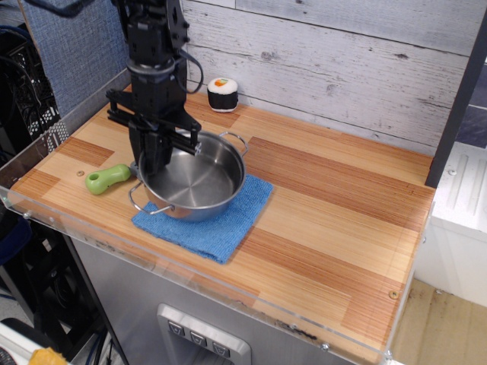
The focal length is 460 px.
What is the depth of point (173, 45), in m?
0.377
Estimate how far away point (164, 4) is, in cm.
35.0
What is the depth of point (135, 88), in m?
0.403
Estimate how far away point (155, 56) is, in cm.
37.8
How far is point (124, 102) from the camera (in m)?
0.425
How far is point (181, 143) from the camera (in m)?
0.417
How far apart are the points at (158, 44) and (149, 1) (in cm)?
4.5
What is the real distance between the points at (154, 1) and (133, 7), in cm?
6.0
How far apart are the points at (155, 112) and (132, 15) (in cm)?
8.1
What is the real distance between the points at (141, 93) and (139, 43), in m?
0.045
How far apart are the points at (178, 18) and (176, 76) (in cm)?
5.4
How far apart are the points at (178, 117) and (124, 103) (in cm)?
5.4
